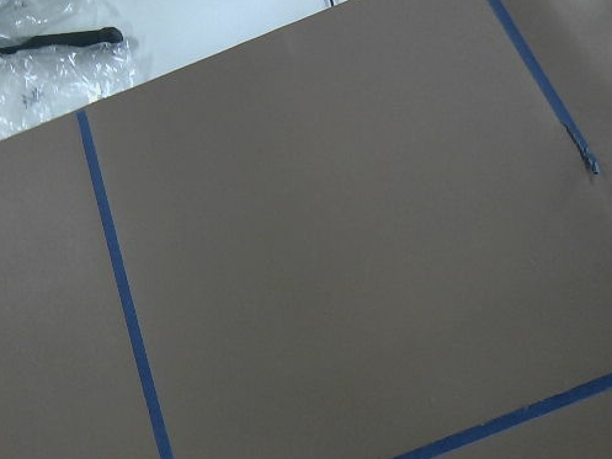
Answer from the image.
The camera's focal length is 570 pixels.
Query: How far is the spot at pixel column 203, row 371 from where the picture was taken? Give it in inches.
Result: 18.3
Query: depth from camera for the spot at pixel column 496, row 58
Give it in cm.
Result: 50.0
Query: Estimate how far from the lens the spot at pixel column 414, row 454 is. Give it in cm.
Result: 41.8
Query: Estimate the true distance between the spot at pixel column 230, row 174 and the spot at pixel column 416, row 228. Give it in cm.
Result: 17.1
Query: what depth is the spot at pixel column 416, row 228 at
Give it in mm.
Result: 468
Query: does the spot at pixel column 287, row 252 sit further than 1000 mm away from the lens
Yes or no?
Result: no
